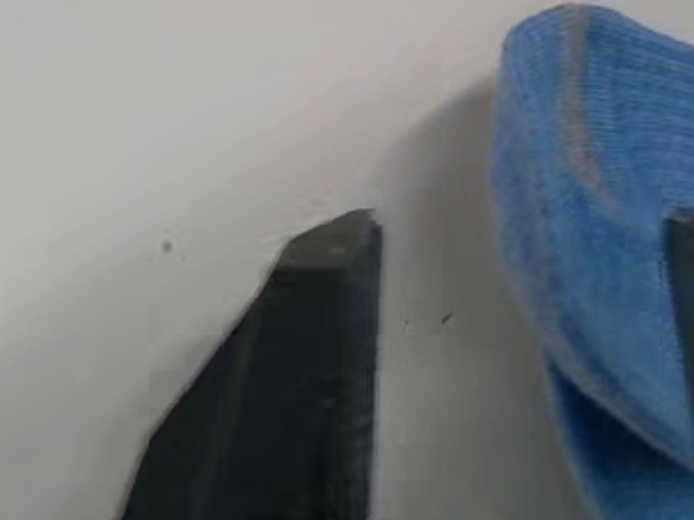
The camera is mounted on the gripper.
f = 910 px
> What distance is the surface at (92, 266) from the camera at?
5.5 inches
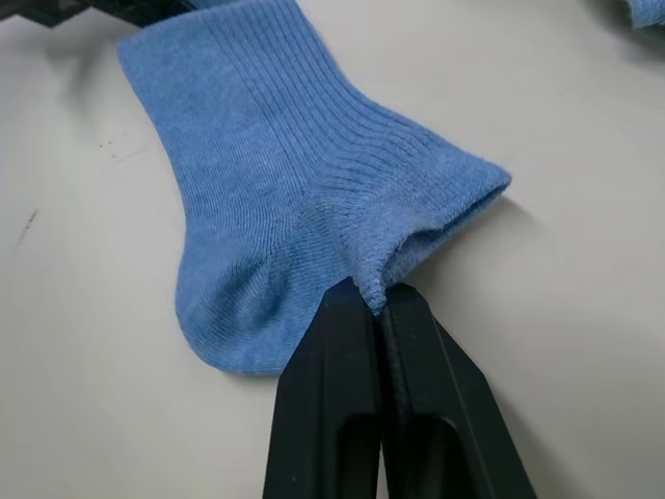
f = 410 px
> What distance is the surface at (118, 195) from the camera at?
6.1 inches
